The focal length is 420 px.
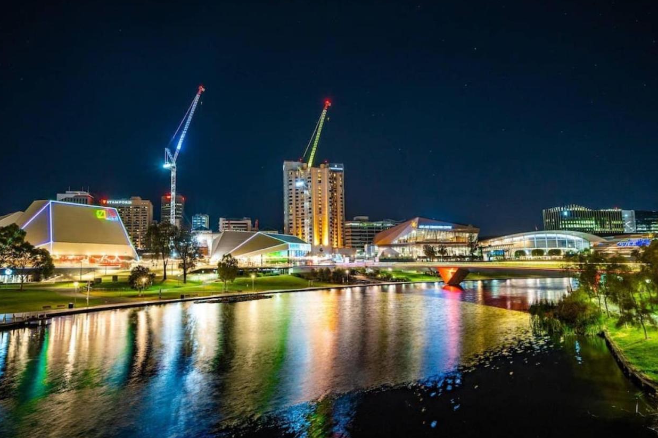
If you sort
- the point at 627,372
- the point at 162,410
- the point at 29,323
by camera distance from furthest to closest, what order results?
the point at 29,323, the point at 627,372, the point at 162,410

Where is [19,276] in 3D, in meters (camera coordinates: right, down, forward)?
(-55.95, 10.40, 75.33)

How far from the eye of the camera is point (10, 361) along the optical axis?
26428mm

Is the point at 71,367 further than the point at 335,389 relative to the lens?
Yes

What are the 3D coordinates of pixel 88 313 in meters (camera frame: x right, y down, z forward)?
(-26.76, 10.58, 46.23)

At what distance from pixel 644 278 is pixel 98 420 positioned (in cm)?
3505

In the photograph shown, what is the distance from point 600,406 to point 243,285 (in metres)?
65.4

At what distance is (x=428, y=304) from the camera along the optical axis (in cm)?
5509

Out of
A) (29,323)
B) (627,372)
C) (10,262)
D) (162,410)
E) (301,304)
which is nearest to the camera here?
(162,410)

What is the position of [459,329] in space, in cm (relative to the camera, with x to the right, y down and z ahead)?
(1153, 981, 3687)

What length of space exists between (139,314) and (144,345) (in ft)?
54.9

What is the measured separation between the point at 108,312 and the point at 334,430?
4051 centimetres

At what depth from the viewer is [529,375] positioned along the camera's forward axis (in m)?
23.3

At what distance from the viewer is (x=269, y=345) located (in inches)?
1234

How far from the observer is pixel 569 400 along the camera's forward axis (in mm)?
19219

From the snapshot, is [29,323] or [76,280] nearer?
[29,323]

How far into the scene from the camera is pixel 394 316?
45528 mm

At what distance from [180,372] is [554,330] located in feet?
97.9

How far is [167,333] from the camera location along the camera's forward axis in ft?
117

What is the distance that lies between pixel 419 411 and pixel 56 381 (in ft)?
62.9

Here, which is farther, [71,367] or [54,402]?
[71,367]

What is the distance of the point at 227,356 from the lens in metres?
28.1

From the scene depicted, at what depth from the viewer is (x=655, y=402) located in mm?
18238
